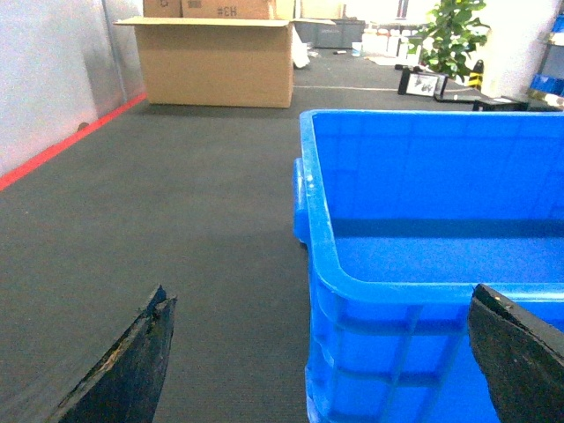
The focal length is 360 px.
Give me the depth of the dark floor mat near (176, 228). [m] 0.537 metres
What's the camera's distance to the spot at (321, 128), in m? 0.453 metres
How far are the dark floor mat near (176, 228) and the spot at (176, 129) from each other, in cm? 49.6 centimetres
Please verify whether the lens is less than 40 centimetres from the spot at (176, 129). nope
